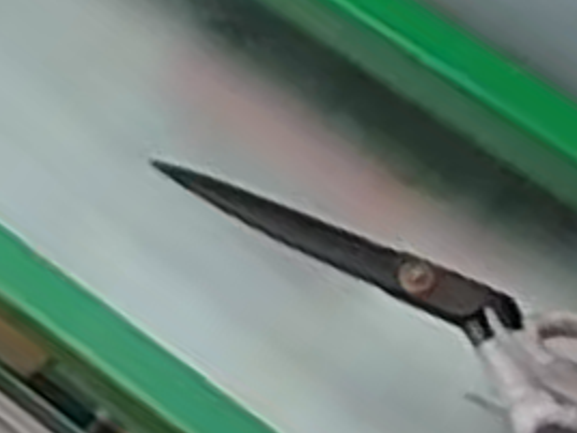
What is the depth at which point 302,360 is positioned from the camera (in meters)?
1.120

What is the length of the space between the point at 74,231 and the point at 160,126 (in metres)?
0.098

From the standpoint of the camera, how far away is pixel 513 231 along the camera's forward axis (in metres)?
1.172

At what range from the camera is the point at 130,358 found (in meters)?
0.839

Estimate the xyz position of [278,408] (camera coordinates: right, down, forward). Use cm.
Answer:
(-0.7, 13.0, 112.5)

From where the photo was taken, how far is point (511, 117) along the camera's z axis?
91.2 centimetres

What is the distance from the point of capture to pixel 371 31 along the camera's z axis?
0.935 metres

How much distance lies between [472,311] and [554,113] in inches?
5.39

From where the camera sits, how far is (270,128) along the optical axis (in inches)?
46.92

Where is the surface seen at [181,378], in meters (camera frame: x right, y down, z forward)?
(-0.054, 0.082, 0.834)

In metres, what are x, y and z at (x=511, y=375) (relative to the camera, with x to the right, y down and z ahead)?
(0.108, 0.078, 0.814)

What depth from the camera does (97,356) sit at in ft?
2.751

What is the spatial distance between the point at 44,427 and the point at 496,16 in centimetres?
57.0

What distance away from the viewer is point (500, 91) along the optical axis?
915 mm

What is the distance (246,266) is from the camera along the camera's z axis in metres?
1.123
